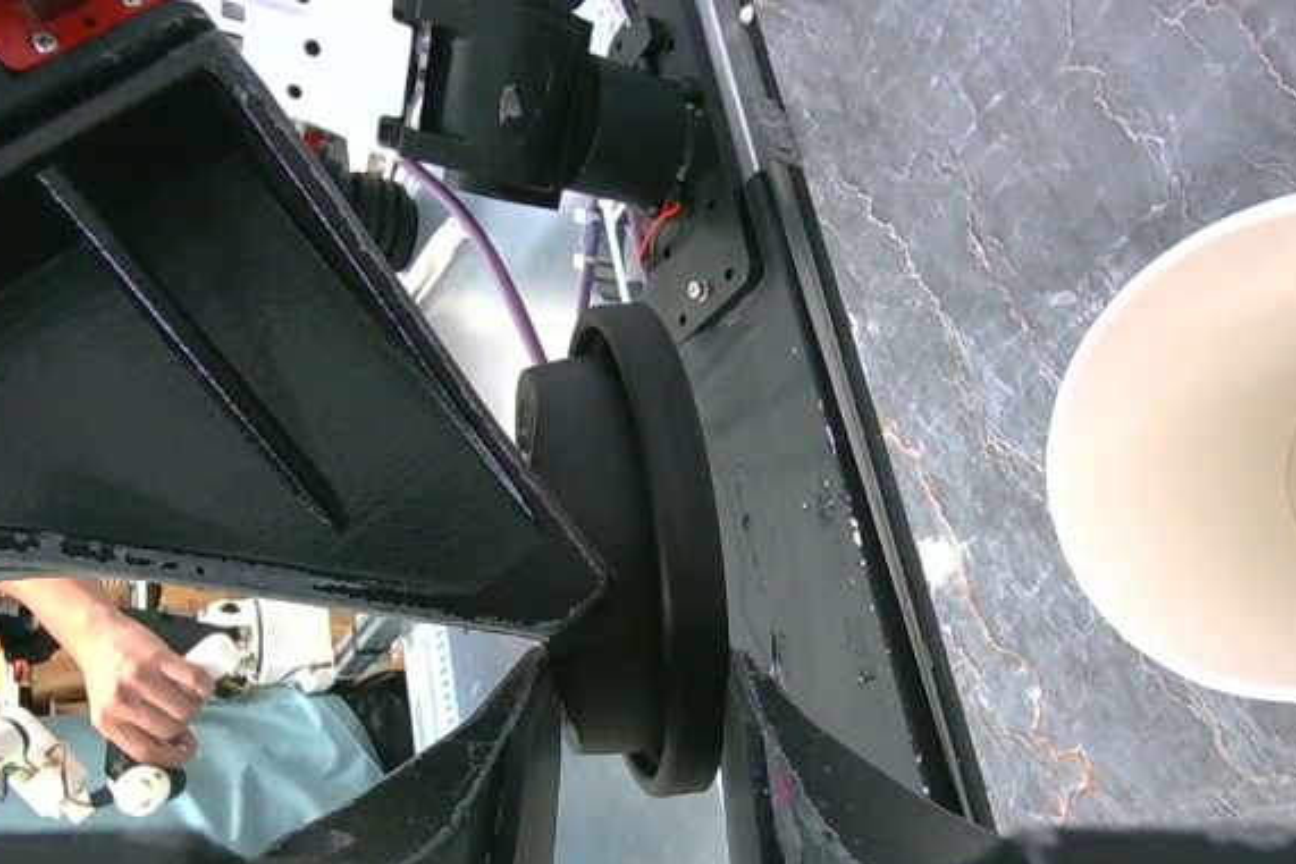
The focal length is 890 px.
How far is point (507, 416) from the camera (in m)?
0.649
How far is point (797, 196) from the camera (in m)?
0.392
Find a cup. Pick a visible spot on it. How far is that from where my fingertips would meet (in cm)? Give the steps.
Where the fingertips would meet: at (642, 670), depth ≈ 14.9 cm
Cup: at (1215, 443), depth ≈ 20.9 cm
Forward = object depth - fingertip depth = 20.9 - 14.9 = 6.0 cm
Right of the fingertips ≈ 13.5 cm
Down from the fingertips ≈ -4.5 cm
Straight-line distance = sqrt(forward^2 + right^2 + down^2) = sqrt(6.0^2 + 13.5^2 + (-4.5)^2) = 15.4 cm
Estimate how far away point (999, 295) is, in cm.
30.6
